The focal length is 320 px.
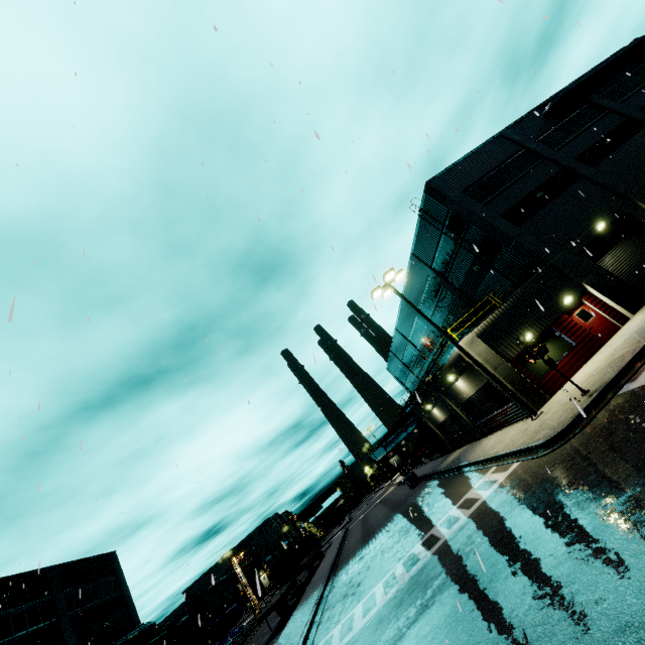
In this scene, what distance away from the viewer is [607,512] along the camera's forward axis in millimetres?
5758

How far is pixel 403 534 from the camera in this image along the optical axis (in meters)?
17.4

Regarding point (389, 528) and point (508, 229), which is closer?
point (508, 229)

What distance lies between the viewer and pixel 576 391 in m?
13.2

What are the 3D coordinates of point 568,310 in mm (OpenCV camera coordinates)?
(13920, -655, 18219)

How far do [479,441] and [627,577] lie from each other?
19677 millimetres

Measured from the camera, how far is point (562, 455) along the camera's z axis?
9.57m

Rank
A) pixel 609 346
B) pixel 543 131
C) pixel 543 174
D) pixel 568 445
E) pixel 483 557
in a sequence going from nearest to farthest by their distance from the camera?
pixel 483 557, pixel 568 445, pixel 609 346, pixel 543 174, pixel 543 131

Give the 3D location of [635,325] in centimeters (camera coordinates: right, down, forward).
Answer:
(1477, 12, 1523)

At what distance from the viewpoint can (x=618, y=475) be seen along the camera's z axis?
21.2ft

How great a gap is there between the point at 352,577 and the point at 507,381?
45.7 ft

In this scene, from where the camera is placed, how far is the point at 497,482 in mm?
12312

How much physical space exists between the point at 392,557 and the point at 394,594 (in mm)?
4810

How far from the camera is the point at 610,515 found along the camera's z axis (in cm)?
562

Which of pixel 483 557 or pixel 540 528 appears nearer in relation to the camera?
pixel 540 528

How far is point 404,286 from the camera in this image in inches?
1405

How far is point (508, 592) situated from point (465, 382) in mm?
15446

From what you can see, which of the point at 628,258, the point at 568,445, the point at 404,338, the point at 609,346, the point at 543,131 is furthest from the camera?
the point at 404,338

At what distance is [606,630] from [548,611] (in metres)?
1.15

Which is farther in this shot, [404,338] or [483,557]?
[404,338]

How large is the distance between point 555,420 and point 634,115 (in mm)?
27835

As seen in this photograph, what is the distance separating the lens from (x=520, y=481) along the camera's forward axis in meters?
10.5

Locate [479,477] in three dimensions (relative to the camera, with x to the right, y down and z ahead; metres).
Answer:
(7.37, 7.28, 15.17)
